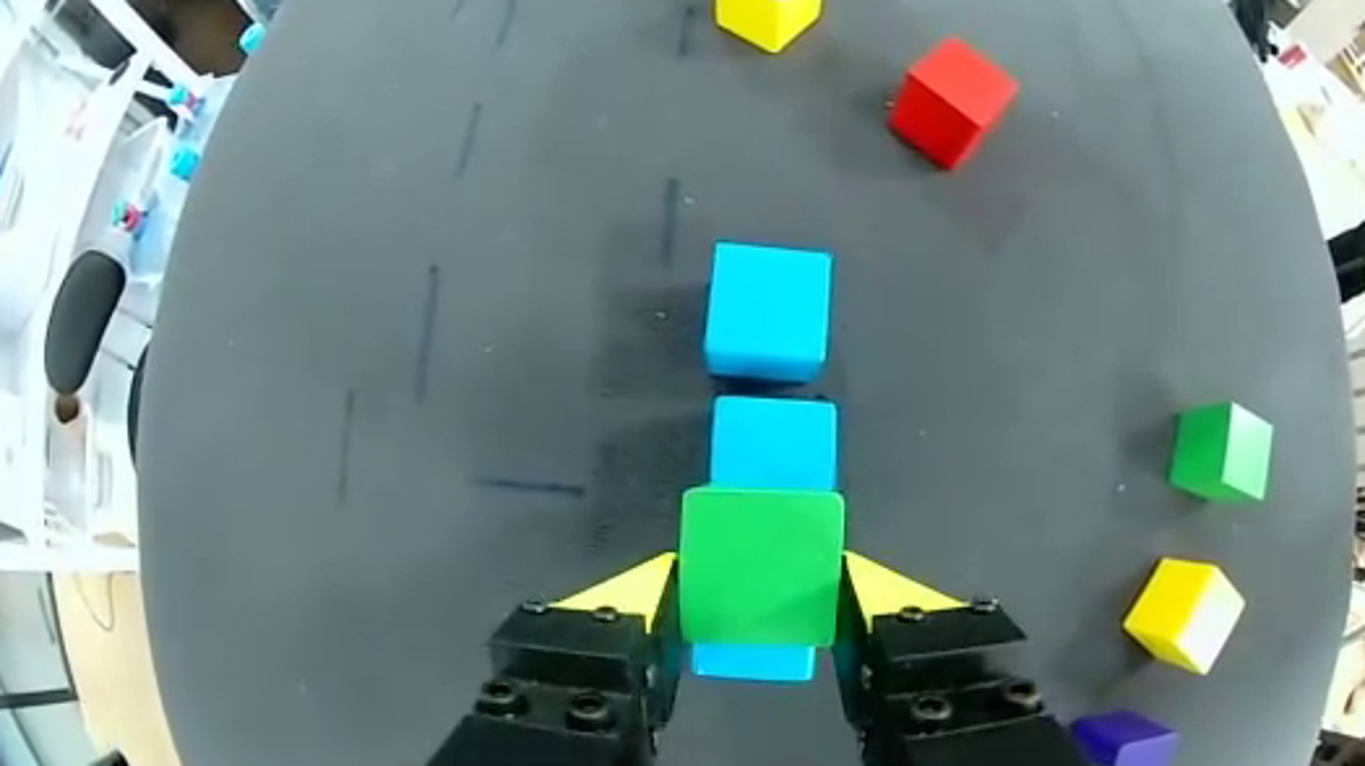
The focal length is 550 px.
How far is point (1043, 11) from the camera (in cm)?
21.1
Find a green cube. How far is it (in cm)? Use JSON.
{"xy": [759, 548], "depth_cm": 9.4}
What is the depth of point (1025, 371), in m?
0.169
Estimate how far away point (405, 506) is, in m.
0.151
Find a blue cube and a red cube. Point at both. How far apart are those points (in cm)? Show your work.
Blue cube: at (769, 290), depth: about 14.0 cm
Red cube: at (954, 92), depth: about 15.7 cm
Difference across the image: about 9.3 cm
Depth difference = 15.7 - 14.0 = 1.7 cm
Distance = sqrt(difference across the image^2 + depth difference^2) = sqrt(9.3^2 + 1.7^2) = 9.5 cm
